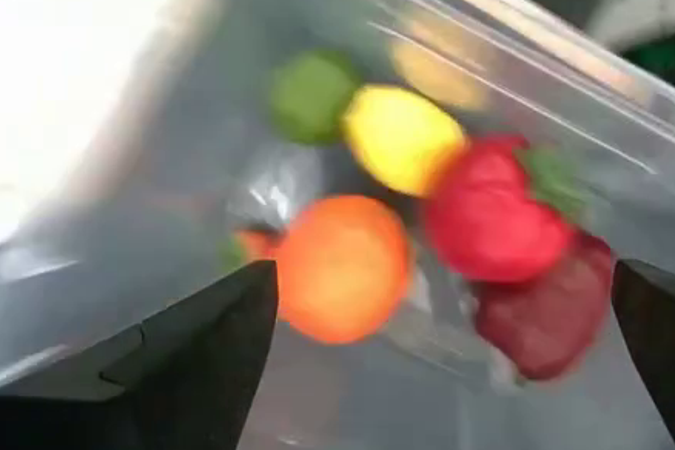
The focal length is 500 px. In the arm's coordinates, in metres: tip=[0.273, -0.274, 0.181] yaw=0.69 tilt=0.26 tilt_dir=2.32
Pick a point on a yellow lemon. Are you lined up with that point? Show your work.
Yellow lemon: at (401, 139)
Where the gripper would land: (438, 215)
Gap right in the image ≈ -0.018 m
Gap up in the image ≈ 0.037 m
Image right, in the arm's axes = (cos(yaw), sin(yaw)) = (cos(0.69), sin(0.69)) = (0.771, 0.637)
Image up, in the arm's axes = (-sin(yaw), cos(yaw)) = (-0.637, 0.771)
Move = gap right * image right + gap up * image up = -0.018 * (0.771, 0.637) + 0.037 * (-0.637, 0.771) = (-0.037, 0.017) m
Target = tip + move = (0.273, -0.274) + (-0.037, 0.017) = (0.236, -0.257) m
Length of the move = sqrt((-0.037)^2 + 0.017^2) = 0.041 m
Lined up (within 0.02 m)? 0.041 >= 0.02, so no
